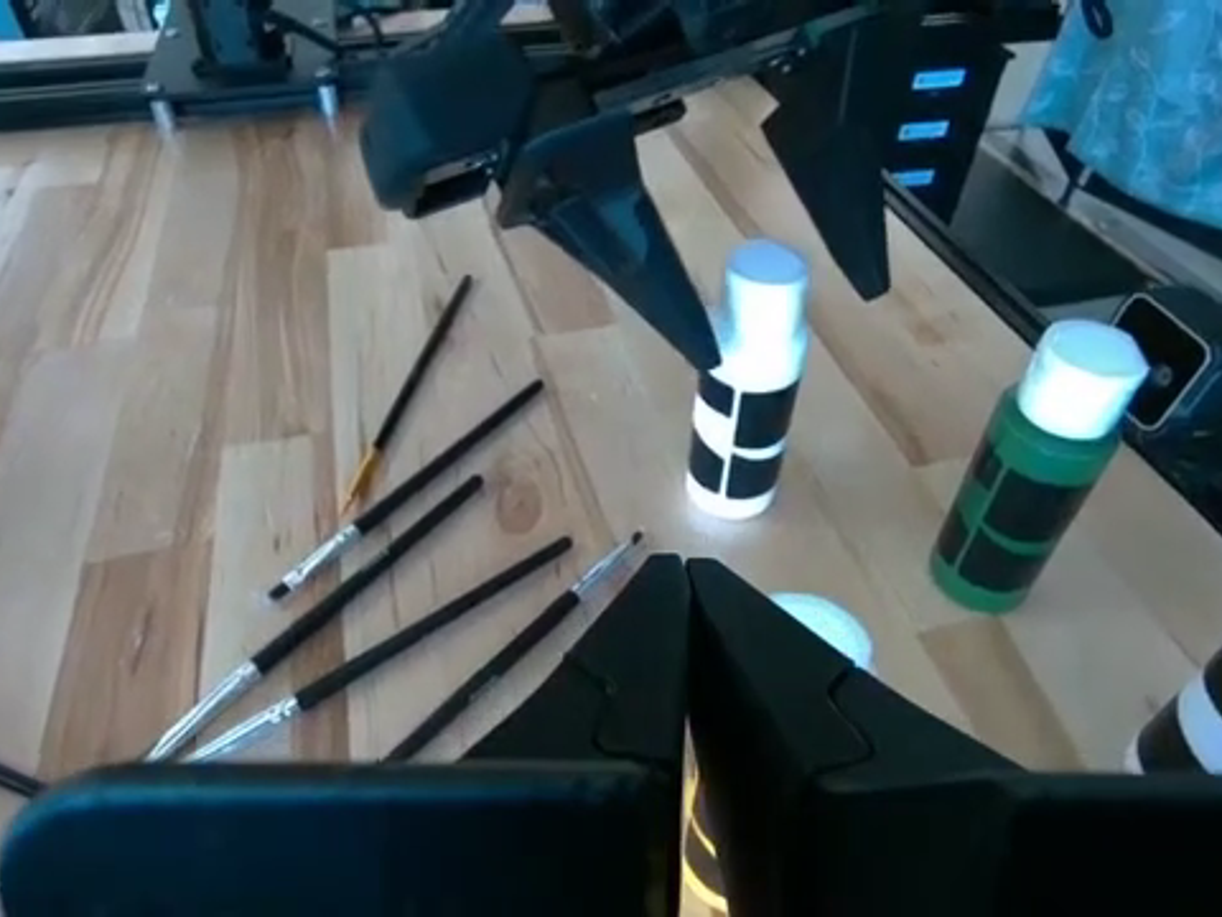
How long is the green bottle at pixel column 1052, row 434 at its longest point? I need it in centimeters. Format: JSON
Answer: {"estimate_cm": 10.0}
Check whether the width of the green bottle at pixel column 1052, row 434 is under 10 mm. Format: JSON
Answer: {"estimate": false}
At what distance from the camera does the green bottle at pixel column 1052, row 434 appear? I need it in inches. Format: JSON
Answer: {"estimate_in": 8.9}
